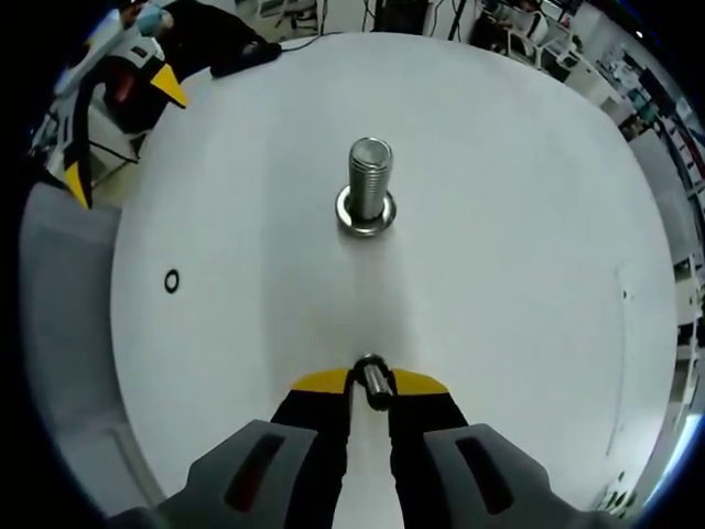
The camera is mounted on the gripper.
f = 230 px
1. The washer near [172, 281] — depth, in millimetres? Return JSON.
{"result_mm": 139}
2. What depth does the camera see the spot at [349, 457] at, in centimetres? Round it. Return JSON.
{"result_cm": 12}
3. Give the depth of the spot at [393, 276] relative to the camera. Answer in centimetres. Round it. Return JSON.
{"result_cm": 14}
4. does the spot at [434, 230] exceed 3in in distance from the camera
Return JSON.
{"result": true}
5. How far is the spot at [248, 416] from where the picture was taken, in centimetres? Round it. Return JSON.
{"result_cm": 12}
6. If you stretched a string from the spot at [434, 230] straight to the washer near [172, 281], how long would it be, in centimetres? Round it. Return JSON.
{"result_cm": 20}
